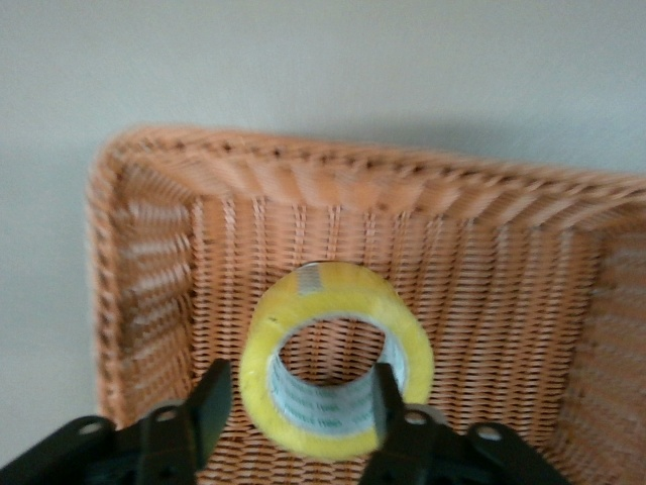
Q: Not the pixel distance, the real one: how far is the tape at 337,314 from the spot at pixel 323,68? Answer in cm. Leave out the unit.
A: 15.4
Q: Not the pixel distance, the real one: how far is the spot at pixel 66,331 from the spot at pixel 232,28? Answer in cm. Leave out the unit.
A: 24.6
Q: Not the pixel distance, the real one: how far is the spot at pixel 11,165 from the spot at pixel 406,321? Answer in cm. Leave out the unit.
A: 27.8
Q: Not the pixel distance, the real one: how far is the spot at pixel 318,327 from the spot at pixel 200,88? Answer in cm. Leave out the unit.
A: 17.8
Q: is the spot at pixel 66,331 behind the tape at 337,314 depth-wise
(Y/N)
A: Y
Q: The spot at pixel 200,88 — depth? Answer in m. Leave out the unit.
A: 0.250
